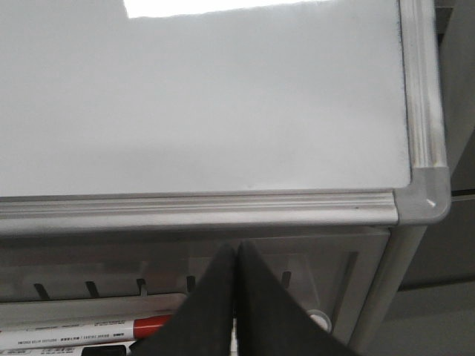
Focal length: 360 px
Along the gripper's axis, how far is the red-capped marker @ (112, 330) ahead of the jaws?
a: 25.5 centimetres
b: 13.0 centimetres
c: 3.4 centimetres
d: 6.6 centimetres
Answer: b
What horizontal-and-vertical displacement aligns the gripper with the red-capped marker @ (112, 330)?
a: 10.0 centimetres to the left, 15.0 centimetres up
b: 10.0 centimetres to the right, 15.0 centimetres up
c: 10.0 centimetres to the left, 15.0 centimetres down
d: 10.0 centimetres to the right, 15.0 centimetres down
Answer: c
